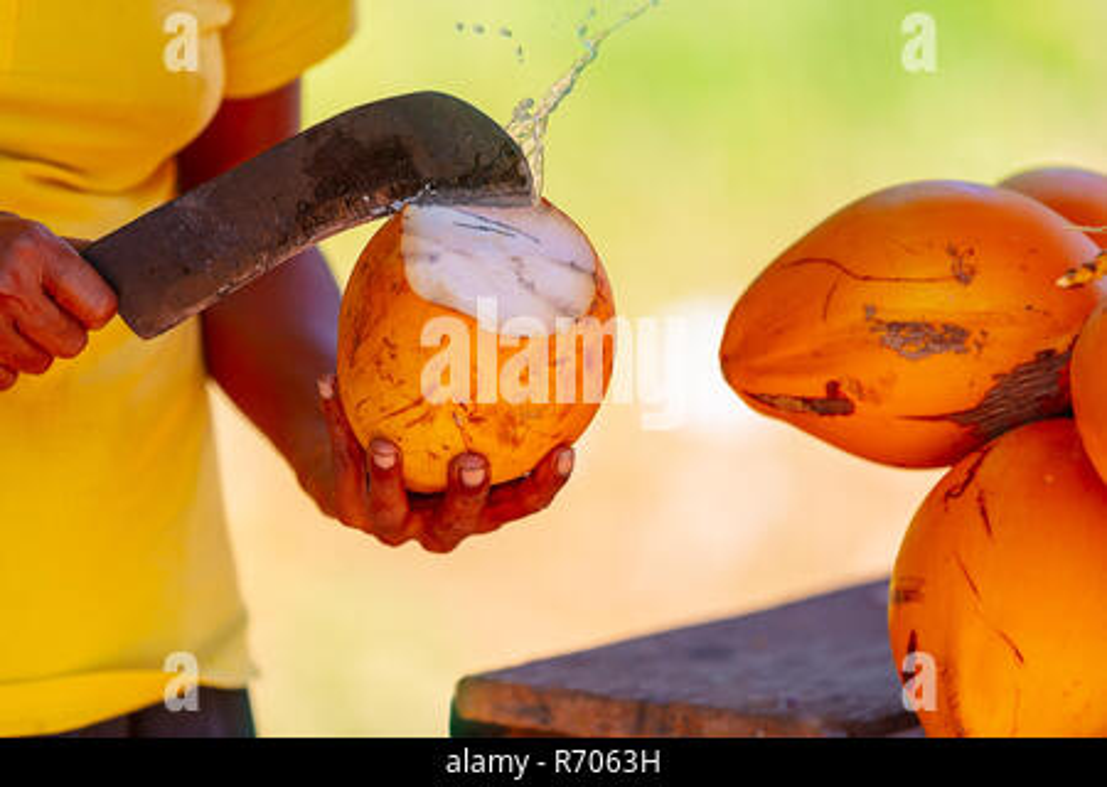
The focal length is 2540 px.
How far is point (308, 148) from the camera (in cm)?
154.6
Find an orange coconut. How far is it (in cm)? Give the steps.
Position in the image: (913, 325)
Endpoints: (726, 375), (1091, 257)
Apparent size = sqrt((1091 - 726)^2 + (375 - 257)^2) = 384 px
Actual size: about 23.6 cm
Depth = focal length * actual size / apparent size = 2540 * 23.6 / 384 = 156.1 cm
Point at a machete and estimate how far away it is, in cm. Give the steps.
Position in the image: (308, 202)
Endpoints: (107, 276), (500, 129)
Apparent size = sqrt((500 - 107)^2 + (276 - 129)^2) = 420 px
Actual size: about 25.6 cm
Depth = focal length * actual size / apparent size = 2540 * 25.6 / 420 = 154.8 cm
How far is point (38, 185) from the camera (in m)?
1.689
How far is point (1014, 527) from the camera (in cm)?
147.9
